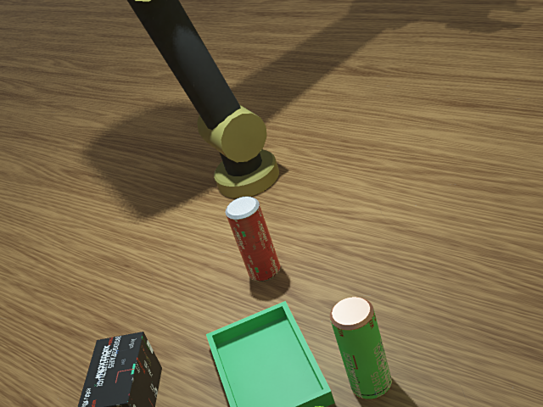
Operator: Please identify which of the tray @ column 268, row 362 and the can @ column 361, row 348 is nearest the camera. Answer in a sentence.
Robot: Out of the tray @ column 268, row 362 and the can @ column 361, row 348, closest to the camera is the can.
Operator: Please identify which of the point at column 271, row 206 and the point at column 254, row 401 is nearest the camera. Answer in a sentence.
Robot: Out of the point at column 271, row 206 and the point at column 254, row 401, closest to the camera is the point at column 254, row 401.
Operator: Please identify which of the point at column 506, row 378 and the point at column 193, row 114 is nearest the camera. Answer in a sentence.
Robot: Out of the point at column 506, row 378 and the point at column 193, row 114, closest to the camera is the point at column 506, row 378.
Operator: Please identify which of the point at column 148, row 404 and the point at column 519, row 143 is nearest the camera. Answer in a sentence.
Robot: Out of the point at column 148, row 404 and the point at column 519, row 143, closest to the camera is the point at column 148, row 404.
